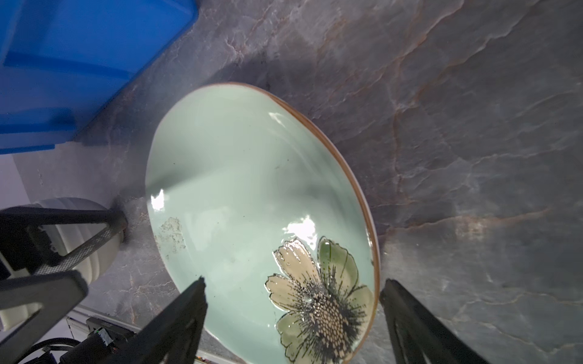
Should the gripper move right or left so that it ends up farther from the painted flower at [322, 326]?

left

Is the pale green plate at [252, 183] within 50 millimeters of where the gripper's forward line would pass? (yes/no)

Yes.

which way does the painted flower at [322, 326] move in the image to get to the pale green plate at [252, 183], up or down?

up

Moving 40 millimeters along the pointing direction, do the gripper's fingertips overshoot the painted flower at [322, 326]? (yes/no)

Yes.

